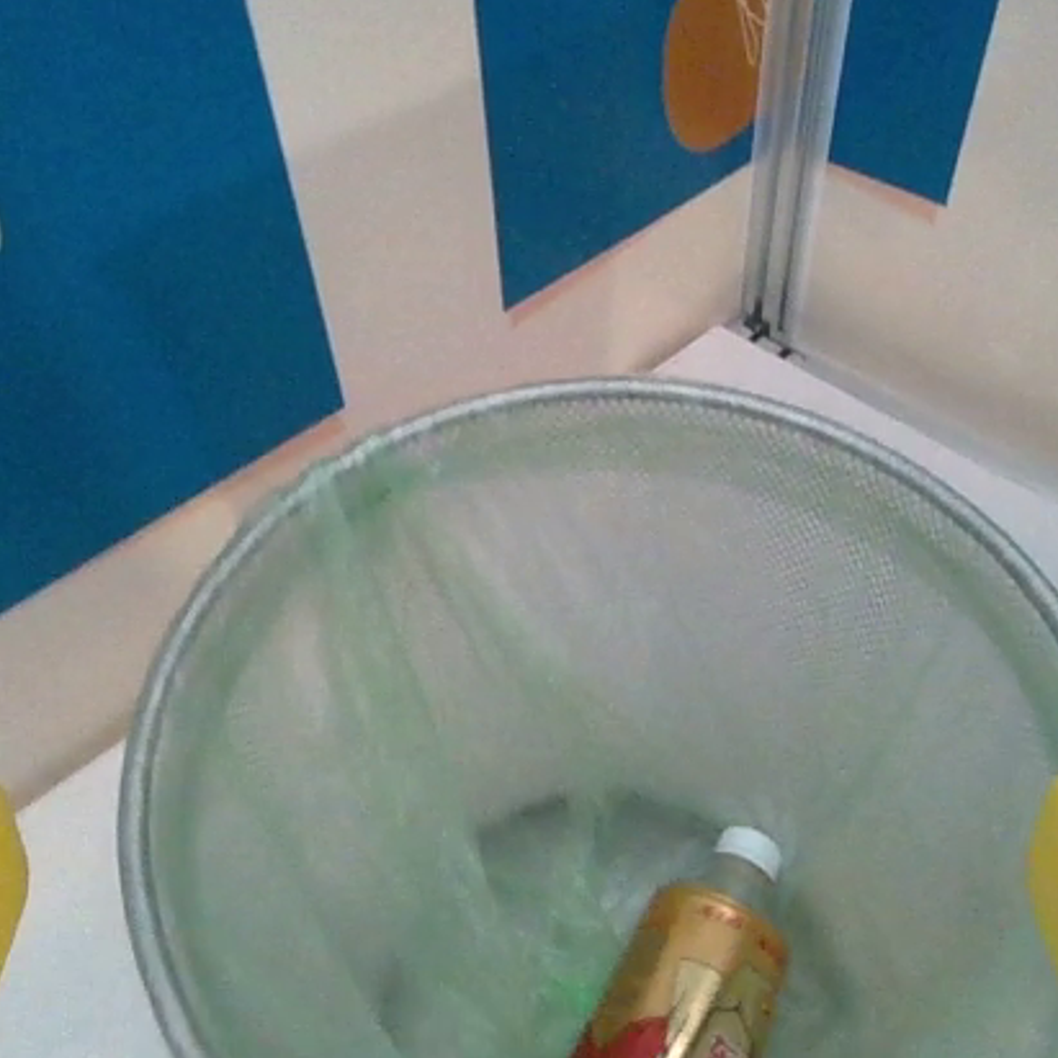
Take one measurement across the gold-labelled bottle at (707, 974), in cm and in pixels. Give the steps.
Physical size: about 6.5 cm
Edge pixels: (633, 936), (775, 1010)
Size in the image = sqrt((775 - 633)^2 + (1010 - 936)^2) = 160 px
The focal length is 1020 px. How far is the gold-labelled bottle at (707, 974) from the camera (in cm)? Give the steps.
Distance from the camera = focal length * physical size / size in the image = 1020 * 6.5 / 160 = 41.4 cm
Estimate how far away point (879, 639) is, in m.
0.347
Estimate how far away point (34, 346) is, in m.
0.442
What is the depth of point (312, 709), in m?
0.361
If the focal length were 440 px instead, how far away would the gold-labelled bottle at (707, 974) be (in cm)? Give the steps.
Distance from the camera = focal length * physical size / size in the image = 440 * 6.5 / 160 = 17.9 cm
